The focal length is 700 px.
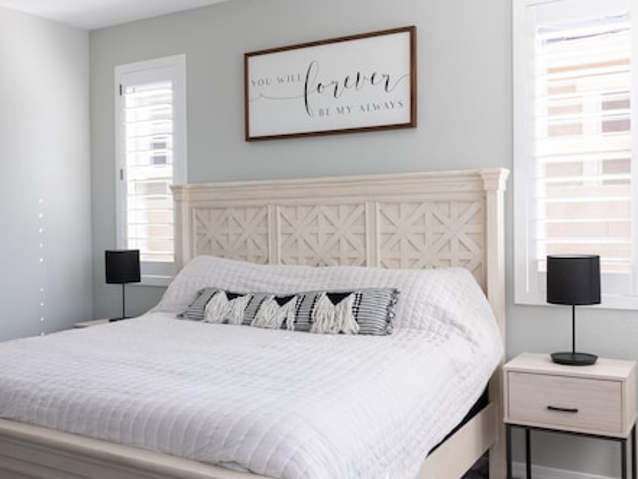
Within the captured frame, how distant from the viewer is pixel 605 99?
3348mm

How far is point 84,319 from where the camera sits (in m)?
4.98

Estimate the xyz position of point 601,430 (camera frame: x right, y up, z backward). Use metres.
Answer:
(1.14, -0.78, -2.95)

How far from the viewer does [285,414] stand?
191 cm

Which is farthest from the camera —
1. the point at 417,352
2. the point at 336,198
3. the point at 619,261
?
the point at 336,198

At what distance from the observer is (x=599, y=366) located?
10.2 ft

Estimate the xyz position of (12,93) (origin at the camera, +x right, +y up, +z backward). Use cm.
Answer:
(-199, 95, -441)

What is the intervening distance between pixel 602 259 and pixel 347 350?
1397mm

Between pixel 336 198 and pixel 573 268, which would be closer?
pixel 573 268

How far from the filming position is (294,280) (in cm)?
370

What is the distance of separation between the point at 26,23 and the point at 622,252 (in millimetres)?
3834

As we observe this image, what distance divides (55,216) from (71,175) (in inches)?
12.9

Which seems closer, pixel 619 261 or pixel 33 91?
pixel 619 261

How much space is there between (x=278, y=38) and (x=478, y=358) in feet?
7.48

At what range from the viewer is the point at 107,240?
4.95 m

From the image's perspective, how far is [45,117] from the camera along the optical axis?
4643 mm

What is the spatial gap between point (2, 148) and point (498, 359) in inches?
127

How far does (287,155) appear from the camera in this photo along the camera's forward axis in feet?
13.9

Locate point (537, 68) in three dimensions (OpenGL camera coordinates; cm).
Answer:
(106, 84, -350)

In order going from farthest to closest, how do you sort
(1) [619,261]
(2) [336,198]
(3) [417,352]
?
1. (2) [336,198]
2. (1) [619,261]
3. (3) [417,352]

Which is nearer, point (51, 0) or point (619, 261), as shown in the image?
point (619, 261)

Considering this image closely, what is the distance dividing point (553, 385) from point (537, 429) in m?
0.20

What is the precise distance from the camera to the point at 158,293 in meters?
4.72
